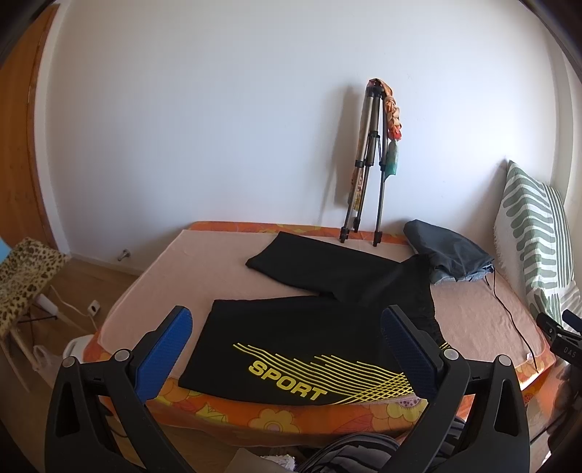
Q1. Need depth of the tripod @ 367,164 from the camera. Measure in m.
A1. 0.60 m

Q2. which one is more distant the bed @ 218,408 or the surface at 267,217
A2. The surface at 267,217

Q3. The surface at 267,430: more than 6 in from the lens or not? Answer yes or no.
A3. Yes

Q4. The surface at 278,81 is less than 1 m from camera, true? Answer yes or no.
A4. Yes

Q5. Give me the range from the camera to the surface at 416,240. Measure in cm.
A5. 62 cm

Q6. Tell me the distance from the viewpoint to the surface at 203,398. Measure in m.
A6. 0.26 m

